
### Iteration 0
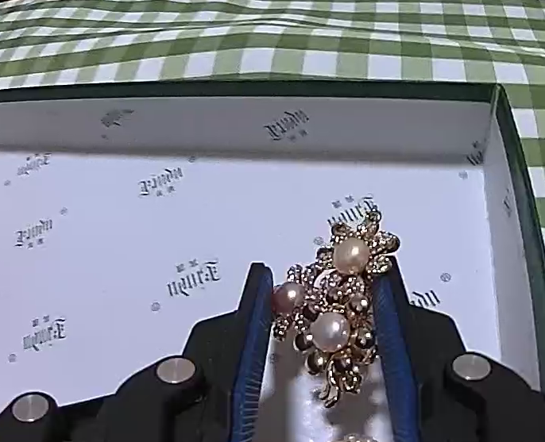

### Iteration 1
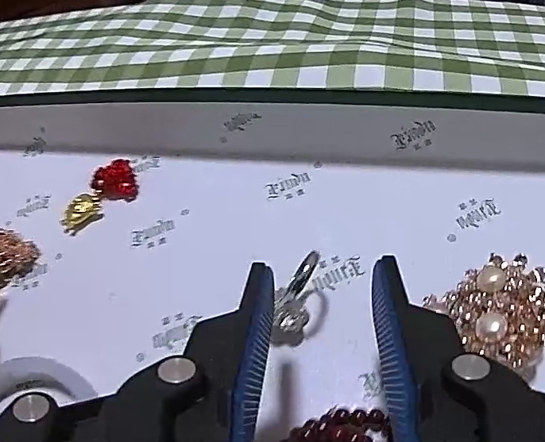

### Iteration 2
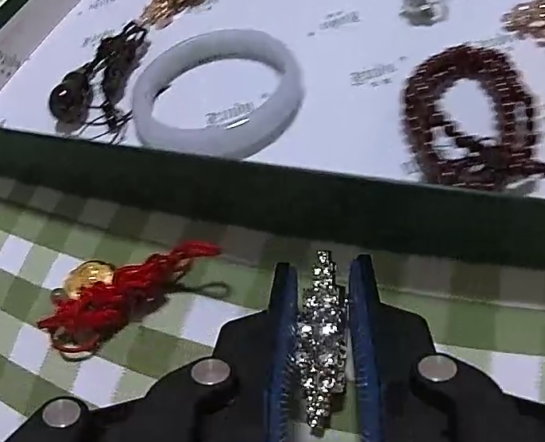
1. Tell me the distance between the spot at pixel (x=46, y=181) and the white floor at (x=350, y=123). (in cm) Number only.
12.1
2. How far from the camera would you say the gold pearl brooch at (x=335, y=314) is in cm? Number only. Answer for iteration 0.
12.1
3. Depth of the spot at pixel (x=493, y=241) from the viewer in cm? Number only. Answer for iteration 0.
15.4
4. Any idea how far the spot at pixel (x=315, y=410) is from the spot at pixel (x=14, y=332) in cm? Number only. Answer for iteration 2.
10.5
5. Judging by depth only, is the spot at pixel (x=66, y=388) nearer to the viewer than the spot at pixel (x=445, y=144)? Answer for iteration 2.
yes
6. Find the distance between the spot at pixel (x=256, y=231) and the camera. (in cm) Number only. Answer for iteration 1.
19.3
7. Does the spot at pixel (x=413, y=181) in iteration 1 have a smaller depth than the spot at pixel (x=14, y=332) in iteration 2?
no
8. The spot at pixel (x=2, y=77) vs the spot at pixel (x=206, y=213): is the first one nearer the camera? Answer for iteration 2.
no
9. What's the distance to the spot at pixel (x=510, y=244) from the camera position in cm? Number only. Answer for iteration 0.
13.4
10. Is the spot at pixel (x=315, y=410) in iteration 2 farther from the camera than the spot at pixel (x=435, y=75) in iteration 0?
no
